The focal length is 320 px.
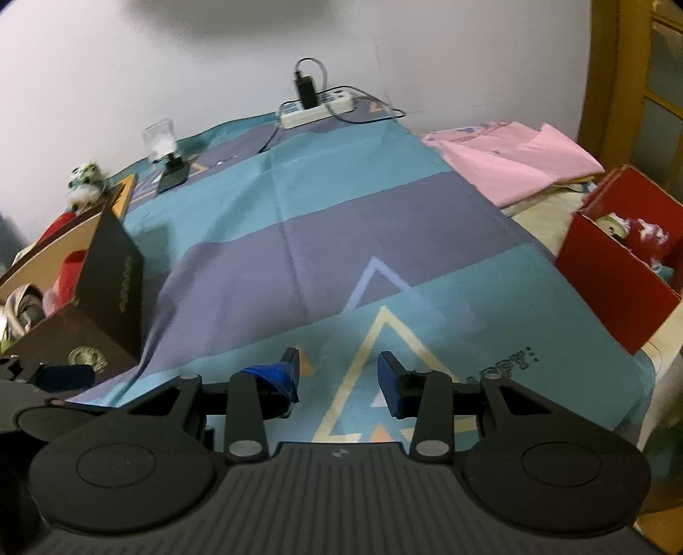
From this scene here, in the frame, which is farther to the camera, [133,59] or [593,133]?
[593,133]

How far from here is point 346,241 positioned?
34.3cm

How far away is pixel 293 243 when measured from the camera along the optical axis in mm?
356

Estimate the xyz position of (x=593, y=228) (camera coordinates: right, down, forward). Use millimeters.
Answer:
(305, -63, 293)

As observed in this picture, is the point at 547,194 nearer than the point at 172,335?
No

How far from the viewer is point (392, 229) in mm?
344

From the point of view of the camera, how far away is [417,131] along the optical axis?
0.783 meters

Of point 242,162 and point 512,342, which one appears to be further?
point 242,162

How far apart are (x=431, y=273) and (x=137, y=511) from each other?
0.948ft

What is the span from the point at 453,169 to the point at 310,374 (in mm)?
338

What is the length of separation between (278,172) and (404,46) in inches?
18.85

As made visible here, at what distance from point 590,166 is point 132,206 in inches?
36.60

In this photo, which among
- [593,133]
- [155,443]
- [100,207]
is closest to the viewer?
[155,443]

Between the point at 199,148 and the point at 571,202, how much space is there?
797mm

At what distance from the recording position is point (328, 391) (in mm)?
233

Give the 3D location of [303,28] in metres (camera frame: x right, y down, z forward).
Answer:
(-0.083, -0.535, 0.516)

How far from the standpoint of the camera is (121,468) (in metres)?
0.044

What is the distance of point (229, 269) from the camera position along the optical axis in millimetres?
345

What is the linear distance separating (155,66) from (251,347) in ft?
2.062

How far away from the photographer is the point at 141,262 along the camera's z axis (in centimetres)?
38.3

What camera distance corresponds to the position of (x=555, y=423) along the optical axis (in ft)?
0.200

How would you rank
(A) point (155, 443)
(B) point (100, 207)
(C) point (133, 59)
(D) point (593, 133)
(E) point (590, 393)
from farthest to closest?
(D) point (593, 133) > (C) point (133, 59) > (B) point (100, 207) > (E) point (590, 393) > (A) point (155, 443)

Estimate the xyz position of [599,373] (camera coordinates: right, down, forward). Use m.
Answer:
(0.213, 0.077, 0.191)
